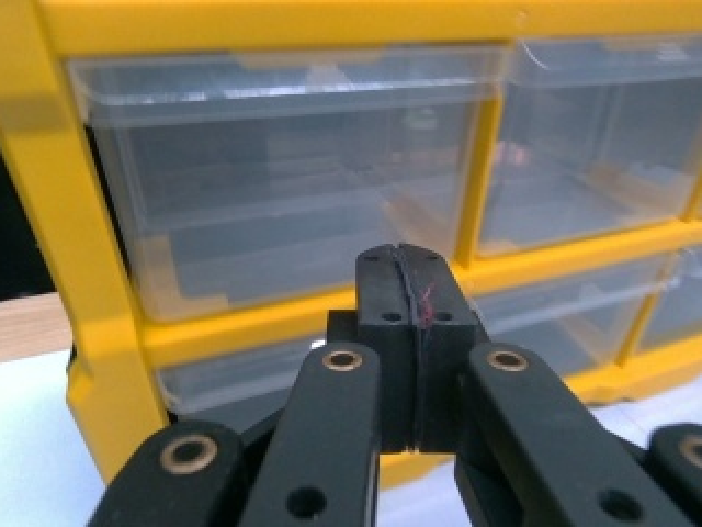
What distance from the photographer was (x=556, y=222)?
19.6 centimetres

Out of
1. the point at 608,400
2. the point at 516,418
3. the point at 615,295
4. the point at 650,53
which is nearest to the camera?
the point at 516,418

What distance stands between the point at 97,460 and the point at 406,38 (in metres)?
0.16

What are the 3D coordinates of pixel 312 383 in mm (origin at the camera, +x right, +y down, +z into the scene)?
(-6, 17, 69)

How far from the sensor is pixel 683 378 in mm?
296

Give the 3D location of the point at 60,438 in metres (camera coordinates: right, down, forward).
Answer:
(-0.158, 0.095, 0.255)

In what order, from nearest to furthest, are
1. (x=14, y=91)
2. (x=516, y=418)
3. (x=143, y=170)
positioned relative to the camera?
1. (x=516, y=418)
2. (x=14, y=91)
3. (x=143, y=170)

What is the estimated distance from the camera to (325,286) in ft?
0.56

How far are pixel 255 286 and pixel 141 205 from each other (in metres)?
0.04

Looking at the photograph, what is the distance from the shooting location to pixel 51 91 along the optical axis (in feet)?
0.33

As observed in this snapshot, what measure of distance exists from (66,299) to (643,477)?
0.440 ft

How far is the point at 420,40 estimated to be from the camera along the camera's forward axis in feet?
0.42

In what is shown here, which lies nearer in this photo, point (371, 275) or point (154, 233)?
point (371, 275)

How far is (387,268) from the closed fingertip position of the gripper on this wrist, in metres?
0.006

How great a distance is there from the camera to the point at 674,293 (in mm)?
268

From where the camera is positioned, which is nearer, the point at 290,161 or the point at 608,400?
the point at 290,161

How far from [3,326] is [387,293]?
14.65 inches

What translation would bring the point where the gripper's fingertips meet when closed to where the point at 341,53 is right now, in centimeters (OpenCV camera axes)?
(-1.2, -6.2, 0.9)

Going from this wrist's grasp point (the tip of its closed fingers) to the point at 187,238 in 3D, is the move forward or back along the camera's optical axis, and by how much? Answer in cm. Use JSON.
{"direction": "forward", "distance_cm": 2.7}

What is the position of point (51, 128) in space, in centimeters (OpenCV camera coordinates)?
(-6.7, -3.0, 10.5)

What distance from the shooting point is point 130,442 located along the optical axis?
159 mm

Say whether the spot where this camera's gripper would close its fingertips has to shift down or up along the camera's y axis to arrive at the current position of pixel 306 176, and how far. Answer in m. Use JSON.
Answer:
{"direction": "up", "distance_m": 0.034}

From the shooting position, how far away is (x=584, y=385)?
26.9 centimetres

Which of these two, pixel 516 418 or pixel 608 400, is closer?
pixel 516 418

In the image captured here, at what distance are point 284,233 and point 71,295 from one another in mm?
63

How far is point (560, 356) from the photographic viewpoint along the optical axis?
25.9cm

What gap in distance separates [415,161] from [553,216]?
0.238 ft
